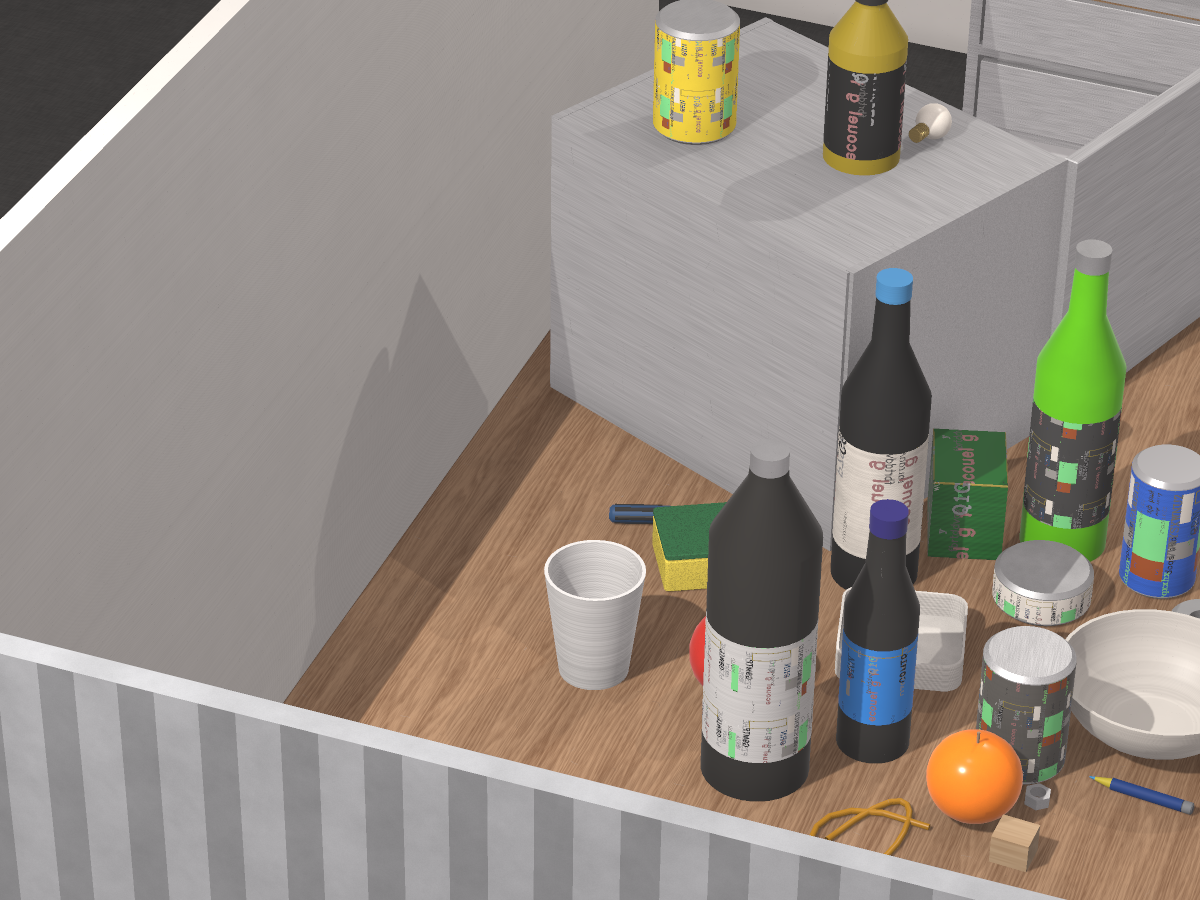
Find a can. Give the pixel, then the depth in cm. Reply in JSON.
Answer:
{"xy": [696, 71], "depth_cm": 301.9}

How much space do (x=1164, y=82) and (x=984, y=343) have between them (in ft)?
4.56

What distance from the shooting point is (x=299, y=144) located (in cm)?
279.5

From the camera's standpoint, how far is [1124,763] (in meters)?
2.82

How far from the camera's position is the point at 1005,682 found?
8.997ft

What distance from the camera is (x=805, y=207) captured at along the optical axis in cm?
298.0

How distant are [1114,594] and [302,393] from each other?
721mm

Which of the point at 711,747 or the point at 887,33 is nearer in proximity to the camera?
the point at 711,747

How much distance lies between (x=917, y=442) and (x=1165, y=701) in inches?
11.70

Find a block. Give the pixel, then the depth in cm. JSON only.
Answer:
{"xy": [1014, 843], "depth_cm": 270.0}

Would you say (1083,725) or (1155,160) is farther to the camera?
(1155,160)

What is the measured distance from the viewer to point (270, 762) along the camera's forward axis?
88.75 inches

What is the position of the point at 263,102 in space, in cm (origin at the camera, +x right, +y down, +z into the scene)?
(-26.2, -27.0, 270.8)

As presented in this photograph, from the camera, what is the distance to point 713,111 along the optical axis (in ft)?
9.99

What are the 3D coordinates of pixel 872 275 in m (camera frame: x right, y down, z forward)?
(0.228, -0.146, 2.912)

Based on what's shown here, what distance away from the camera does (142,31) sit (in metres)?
5.41

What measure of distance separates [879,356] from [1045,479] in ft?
0.71

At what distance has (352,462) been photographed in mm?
3064

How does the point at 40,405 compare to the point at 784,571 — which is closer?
the point at 40,405
